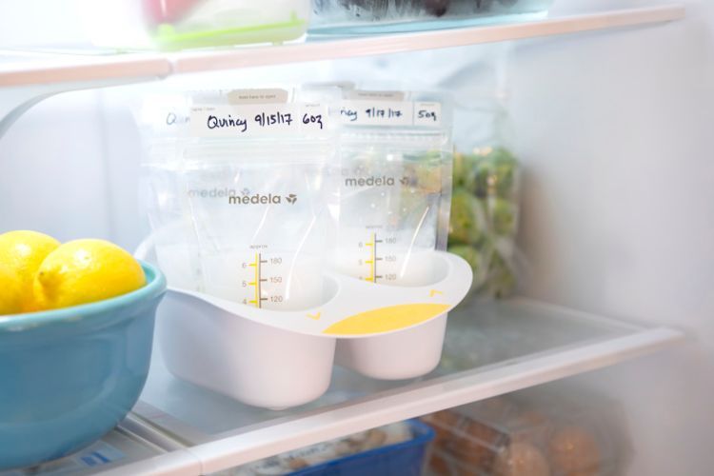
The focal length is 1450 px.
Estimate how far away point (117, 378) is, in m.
0.829
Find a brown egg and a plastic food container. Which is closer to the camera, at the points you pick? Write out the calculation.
Brown egg: at (528, 426), depth ~ 105.8 cm
Plastic food container: at (307, 335), depth ~ 89.3 cm
Depths: 89.3 < 105.8
Answer: plastic food container
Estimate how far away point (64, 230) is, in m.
1.046
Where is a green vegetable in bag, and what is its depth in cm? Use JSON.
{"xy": [495, 173], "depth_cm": 111.6}
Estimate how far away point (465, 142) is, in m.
1.150
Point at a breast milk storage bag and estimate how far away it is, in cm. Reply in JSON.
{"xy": [241, 238], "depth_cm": 91.4}
